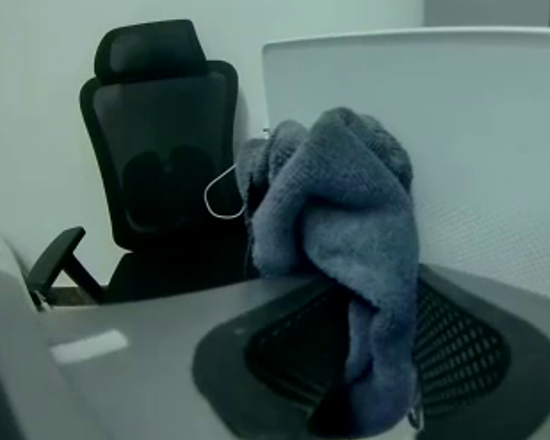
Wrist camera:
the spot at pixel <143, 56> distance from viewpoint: 768 mm
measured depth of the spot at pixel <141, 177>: 916 mm
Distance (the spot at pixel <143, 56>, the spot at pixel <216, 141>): 354 mm
